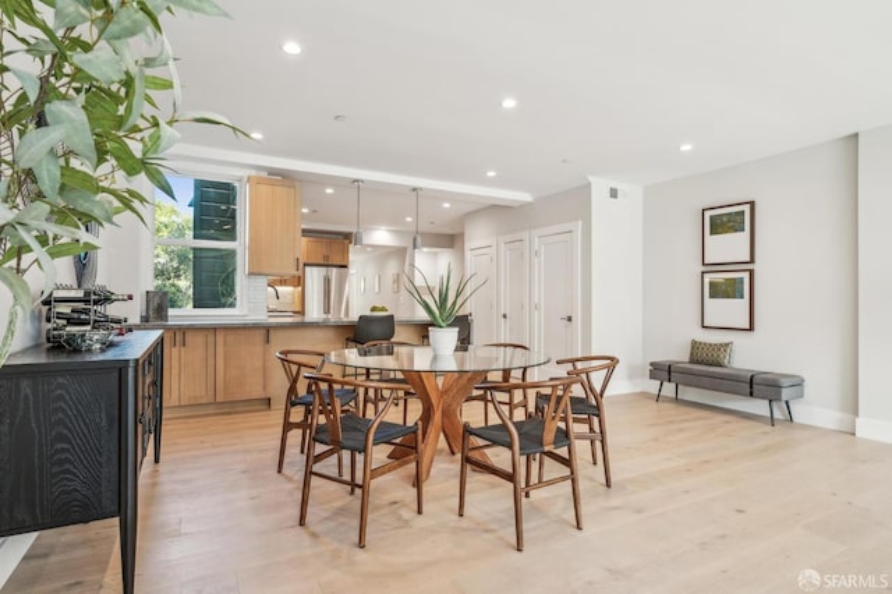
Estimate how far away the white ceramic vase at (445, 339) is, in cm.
327.1
